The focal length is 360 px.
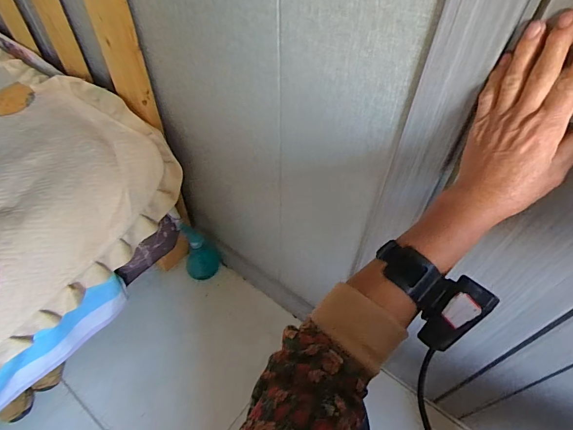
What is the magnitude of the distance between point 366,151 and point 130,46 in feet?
1.567

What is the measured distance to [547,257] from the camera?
1.393ft

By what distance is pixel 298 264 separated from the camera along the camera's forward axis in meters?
0.816

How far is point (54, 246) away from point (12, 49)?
26.81 inches

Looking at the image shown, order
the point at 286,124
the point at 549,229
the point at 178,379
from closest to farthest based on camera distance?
the point at 549,229 → the point at 286,124 → the point at 178,379

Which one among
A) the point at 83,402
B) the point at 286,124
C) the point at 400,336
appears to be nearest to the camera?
the point at 400,336

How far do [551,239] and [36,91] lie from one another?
1141 millimetres

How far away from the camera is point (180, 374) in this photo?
1.037 meters

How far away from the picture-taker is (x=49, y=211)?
706 mm

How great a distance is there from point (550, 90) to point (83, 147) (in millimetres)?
843

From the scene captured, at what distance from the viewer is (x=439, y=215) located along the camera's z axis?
333mm

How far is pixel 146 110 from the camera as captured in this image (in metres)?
0.741

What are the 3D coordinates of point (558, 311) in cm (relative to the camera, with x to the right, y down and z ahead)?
(35.3, 12.6, 46.2)

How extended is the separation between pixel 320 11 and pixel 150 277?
31.97 inches

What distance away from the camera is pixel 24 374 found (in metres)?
0.752

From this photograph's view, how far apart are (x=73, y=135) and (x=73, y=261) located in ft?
0.953

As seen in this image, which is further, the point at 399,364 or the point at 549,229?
the point at 399,364

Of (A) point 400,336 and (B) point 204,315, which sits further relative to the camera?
(B) point 204,315

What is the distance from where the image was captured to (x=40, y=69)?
0.953 m

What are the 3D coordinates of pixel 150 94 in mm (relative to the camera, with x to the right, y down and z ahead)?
(-275, -243, 718)

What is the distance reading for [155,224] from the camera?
2.674 ft

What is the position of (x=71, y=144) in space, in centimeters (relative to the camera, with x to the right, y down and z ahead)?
(-48.8, -15.9, 80.5)
